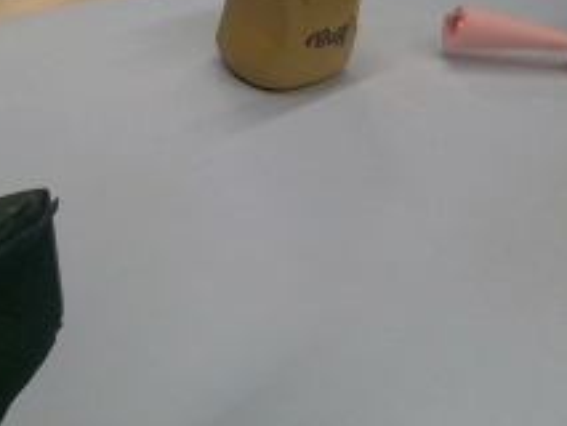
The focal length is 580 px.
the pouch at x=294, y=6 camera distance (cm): 30.3
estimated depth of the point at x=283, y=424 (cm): 18.3
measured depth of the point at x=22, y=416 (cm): 17.3
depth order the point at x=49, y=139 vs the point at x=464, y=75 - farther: point at x=464, y=75
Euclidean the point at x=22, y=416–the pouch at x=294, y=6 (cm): 23.0
